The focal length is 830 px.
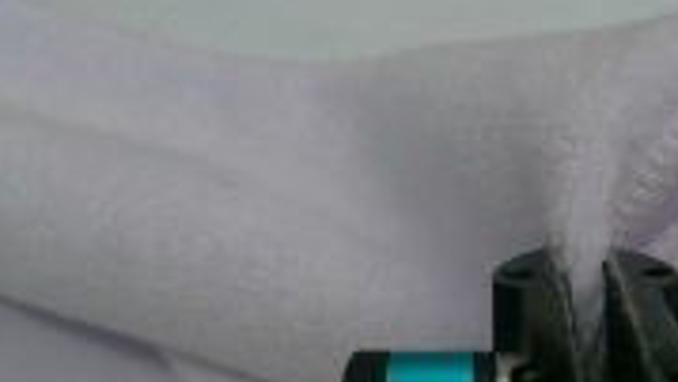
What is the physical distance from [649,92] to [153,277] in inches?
4.29

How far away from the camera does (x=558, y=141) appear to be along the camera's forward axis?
12.0 cm

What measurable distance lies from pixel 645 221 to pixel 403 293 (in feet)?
0.171

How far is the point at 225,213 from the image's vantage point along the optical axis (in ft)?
0.574

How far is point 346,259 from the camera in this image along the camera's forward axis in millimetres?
164

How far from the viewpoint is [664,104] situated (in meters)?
0.113

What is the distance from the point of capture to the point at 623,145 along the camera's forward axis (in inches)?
4.48

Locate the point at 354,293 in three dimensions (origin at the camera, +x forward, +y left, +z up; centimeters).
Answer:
(15.9, -0.3, -2.0)

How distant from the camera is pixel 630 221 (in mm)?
115

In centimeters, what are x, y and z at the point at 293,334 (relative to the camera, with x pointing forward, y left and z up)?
(16.5, 0.8, -2.9)

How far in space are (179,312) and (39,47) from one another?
0.273ft

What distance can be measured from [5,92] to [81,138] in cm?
2.6

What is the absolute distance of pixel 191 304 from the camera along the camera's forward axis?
175 mm

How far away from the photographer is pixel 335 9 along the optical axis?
1.034 ft

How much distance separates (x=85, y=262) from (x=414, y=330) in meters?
0.078

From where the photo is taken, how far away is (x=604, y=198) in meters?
0.110

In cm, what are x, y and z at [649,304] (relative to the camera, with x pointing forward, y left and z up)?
(8.4, -3.3, -1.2)
